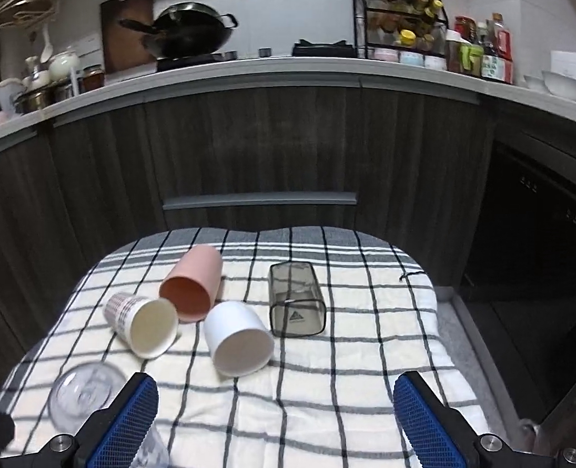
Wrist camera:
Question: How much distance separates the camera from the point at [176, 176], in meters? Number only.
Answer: 0.92

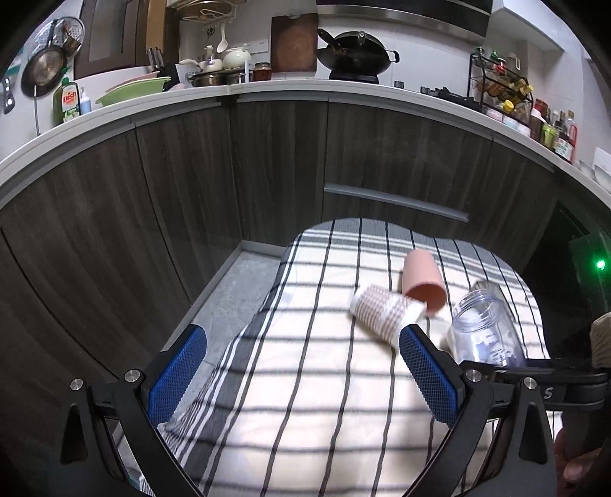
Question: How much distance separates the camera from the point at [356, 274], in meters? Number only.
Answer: 0.41

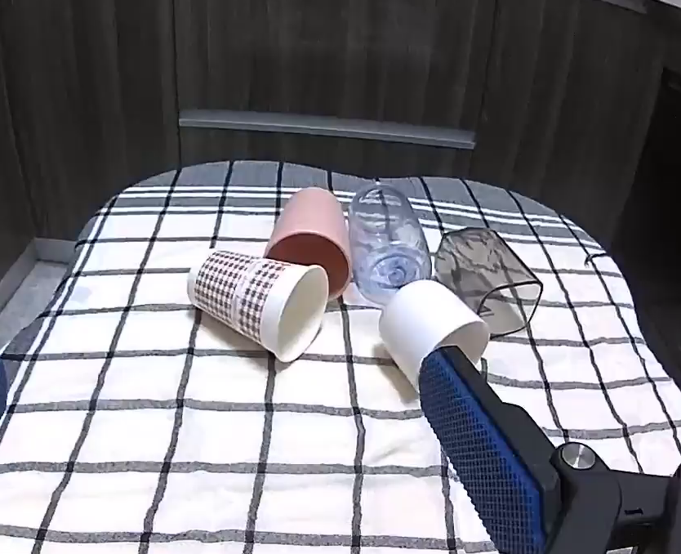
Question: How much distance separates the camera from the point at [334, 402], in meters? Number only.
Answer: 0.35

